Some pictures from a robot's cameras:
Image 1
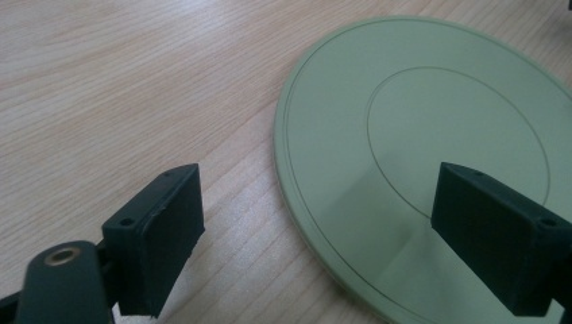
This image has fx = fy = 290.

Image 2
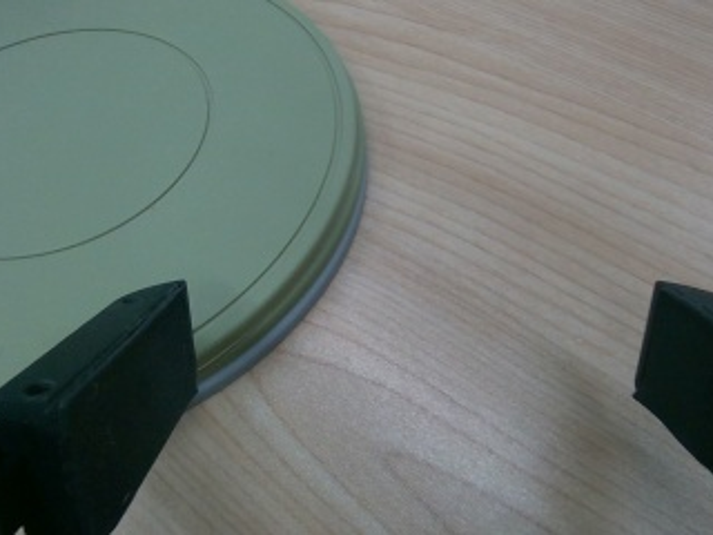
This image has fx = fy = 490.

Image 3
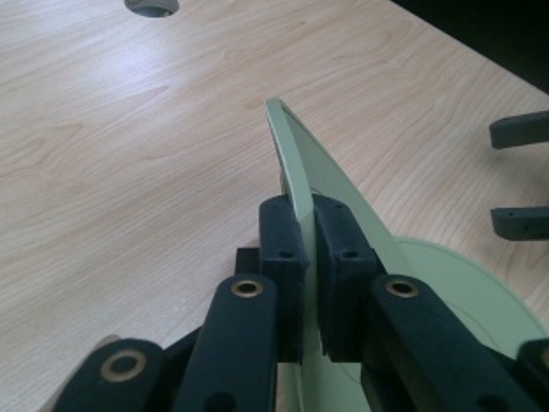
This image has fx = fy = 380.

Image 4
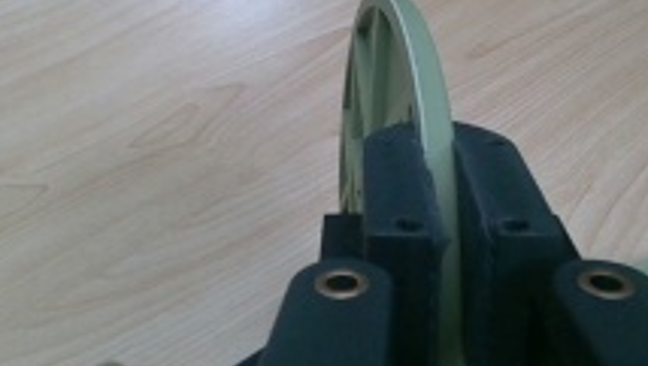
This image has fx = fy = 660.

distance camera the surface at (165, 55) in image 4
In camera coordinates, the surface at (165, 55) in image 4 has a depth of 12.9 inches.
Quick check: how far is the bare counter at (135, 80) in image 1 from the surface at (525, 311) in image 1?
The segment joining the bare counter at (135, 80) in image 1 and the surface at (525, 311) in image 1 has a length of 6.5 inches.
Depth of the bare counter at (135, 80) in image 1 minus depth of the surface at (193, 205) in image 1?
Seen from the camera, the bare counter at (135, 80) in image 1 lies further off than the surface at (193, 205) in image 1 by about 2.1 inches.
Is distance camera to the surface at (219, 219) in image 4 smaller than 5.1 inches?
no
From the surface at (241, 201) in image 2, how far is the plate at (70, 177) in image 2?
The surface at (241, 201) in image 2 and the plate at (70, 177) in image 2 sit about 1.4 inches from each other.
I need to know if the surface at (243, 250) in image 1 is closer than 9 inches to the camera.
yes
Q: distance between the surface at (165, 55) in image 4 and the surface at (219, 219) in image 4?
The distance from the surface at (165, 55) in image 4 to the surface at (219, 219) in image 4 is 3.9 inches.
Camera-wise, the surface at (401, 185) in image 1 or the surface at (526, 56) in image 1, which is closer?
For the surface at (401, 185) in image 1 versus the surface at (526, 56) in image 1, closer to the camera is the surface at (401, 185) in image 1.
